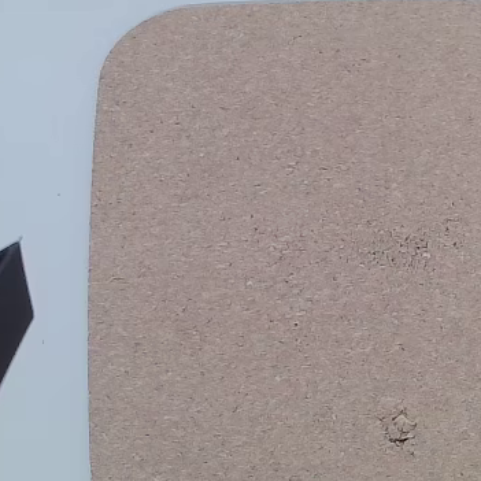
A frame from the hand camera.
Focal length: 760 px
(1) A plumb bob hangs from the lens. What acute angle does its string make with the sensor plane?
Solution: ~74 degrees.
